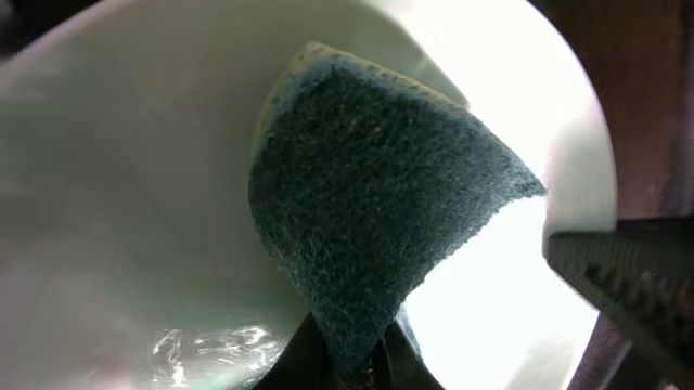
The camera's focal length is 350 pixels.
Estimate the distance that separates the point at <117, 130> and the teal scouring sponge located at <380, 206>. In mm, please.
58 mm.
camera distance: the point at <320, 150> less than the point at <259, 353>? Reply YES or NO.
YES.
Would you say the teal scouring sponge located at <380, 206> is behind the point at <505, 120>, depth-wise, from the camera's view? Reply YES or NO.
NO.
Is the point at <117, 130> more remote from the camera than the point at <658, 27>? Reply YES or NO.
NO.
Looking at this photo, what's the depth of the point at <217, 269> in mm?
93 mm.
